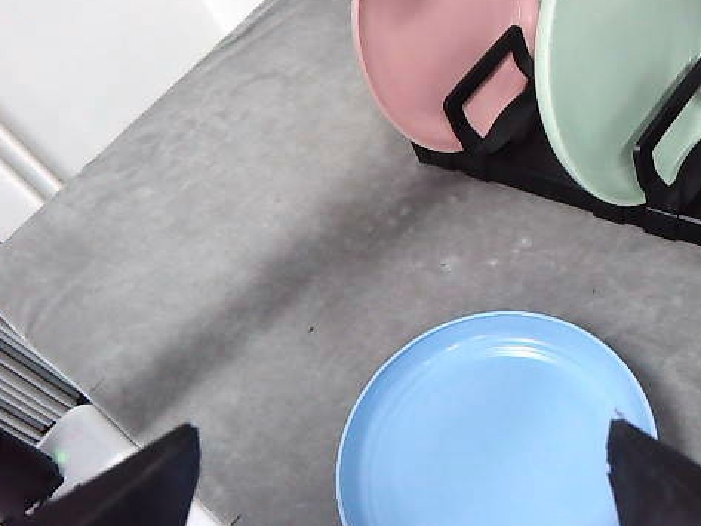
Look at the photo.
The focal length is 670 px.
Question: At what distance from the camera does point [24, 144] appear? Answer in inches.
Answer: ~59.9 in.

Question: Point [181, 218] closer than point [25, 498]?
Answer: No.

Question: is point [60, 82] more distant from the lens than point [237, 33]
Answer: Yes.

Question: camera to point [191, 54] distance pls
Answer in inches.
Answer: ~67.5 in.

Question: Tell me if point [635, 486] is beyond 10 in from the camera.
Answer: No.

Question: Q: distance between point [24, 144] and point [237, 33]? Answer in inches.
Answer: ~30.7 in.

